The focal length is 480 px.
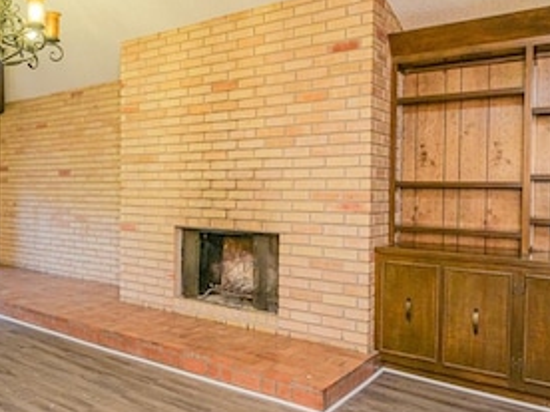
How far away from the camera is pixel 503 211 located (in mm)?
3921

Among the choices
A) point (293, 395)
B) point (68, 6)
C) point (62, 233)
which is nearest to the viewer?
point (293, 395)

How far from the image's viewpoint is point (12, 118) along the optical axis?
21.4ft

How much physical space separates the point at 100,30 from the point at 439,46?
3049 millimetres

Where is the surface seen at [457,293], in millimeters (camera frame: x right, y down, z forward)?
(1127, 572, 3596)

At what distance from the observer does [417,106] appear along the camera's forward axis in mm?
4124

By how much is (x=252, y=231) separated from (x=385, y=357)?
1.31m

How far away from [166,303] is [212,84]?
2.04 metres

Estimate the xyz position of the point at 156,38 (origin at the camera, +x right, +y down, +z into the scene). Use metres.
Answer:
(-1.16, -1.60, 4.43)

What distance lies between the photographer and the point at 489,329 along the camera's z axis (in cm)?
352

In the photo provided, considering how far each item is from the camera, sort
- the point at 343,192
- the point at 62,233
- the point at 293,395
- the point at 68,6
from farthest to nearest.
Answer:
the point at 62,233
the point at 68,6
the point at 343,192
the point at 293,395

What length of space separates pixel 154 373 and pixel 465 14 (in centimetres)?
334

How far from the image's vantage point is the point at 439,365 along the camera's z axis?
3.63 metres

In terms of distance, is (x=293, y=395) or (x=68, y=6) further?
(x=68, y=6)

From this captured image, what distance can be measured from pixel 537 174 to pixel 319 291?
1.62 m

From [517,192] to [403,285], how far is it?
1.02 meters

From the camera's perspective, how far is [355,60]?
3584 mm

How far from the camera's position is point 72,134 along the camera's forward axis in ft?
19.4

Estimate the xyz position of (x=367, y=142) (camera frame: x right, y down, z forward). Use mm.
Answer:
(576, -447, 3571)

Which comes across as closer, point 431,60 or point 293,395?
point 293,395

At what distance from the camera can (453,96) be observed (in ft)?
12.5

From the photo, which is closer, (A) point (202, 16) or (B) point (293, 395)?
(B) point (293, 395)

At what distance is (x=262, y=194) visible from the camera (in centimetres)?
395
